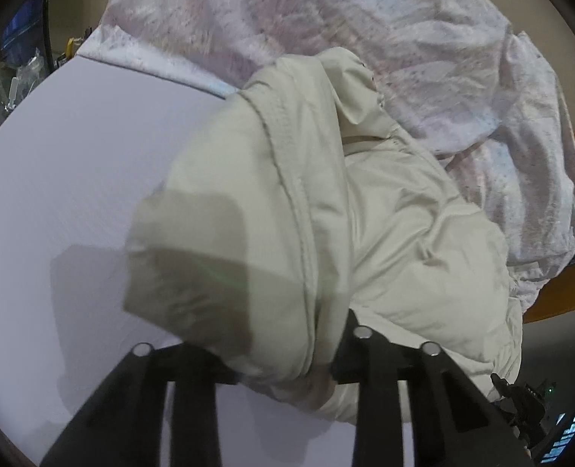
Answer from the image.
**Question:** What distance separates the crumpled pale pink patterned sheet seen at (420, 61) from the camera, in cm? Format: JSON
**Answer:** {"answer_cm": 14.9}

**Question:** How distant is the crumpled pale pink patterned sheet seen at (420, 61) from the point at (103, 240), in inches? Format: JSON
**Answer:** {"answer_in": 12.2}

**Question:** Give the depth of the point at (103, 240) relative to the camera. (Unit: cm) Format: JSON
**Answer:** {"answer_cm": 12.9}

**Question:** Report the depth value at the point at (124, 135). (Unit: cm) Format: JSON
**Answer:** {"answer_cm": 15.9}

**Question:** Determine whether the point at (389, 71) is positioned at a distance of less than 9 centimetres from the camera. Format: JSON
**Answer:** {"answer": false}

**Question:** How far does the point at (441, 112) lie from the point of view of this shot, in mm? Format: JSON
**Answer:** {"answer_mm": 199}

